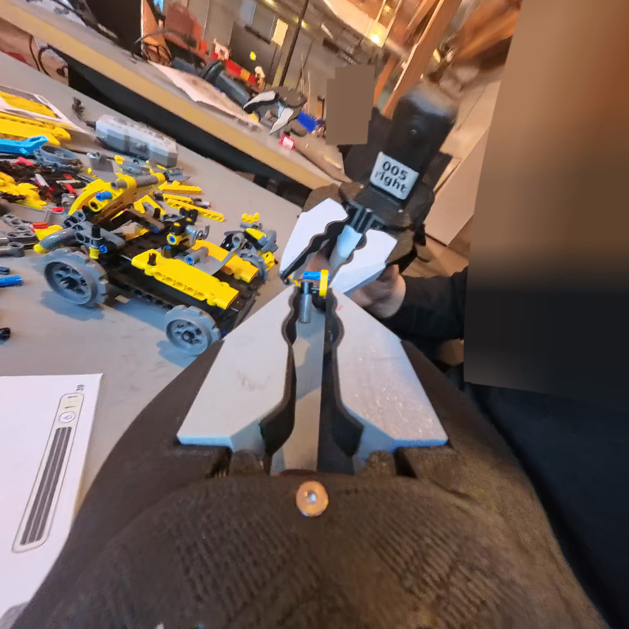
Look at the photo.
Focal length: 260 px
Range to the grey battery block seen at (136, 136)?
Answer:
Around 39.4 centimetres
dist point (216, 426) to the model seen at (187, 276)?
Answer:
Around 15.7 centimetres
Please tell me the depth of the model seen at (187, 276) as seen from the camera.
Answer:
Around 19.6 centimetres
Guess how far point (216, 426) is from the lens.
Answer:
Around 6.7 centimetres
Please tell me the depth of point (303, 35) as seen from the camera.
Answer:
Around 496.4 centimetres
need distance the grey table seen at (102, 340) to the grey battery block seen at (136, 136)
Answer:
Around 38.2 centimetres
